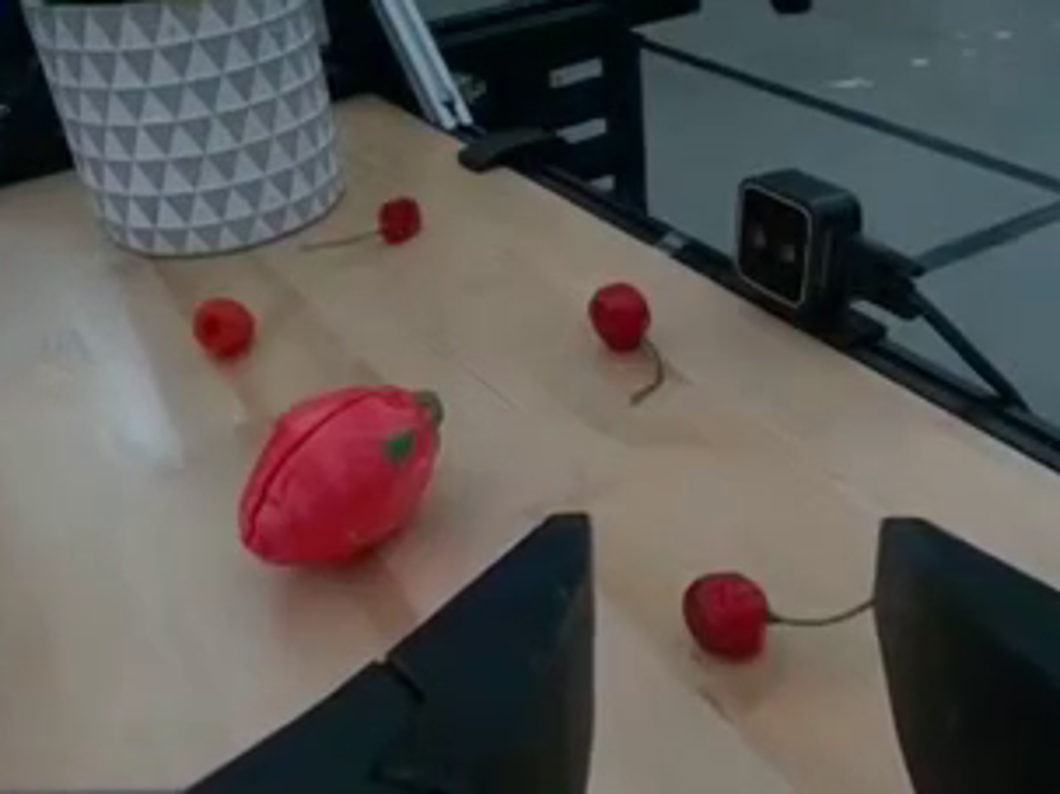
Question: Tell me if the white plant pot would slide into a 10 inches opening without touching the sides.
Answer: Yes

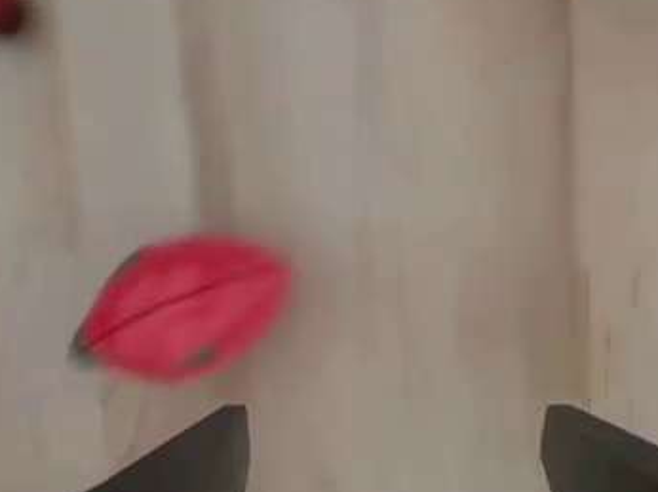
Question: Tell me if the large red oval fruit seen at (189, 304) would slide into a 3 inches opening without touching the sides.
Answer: Yes

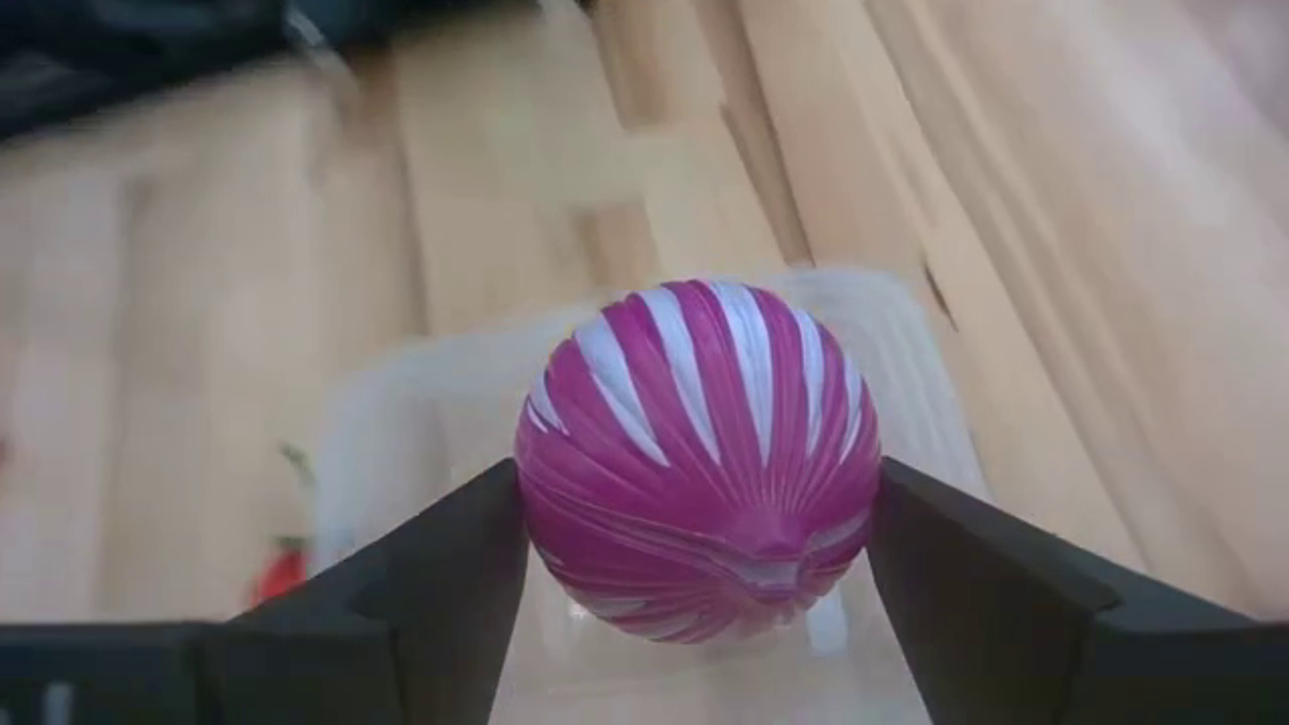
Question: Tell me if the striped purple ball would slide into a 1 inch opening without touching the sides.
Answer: No

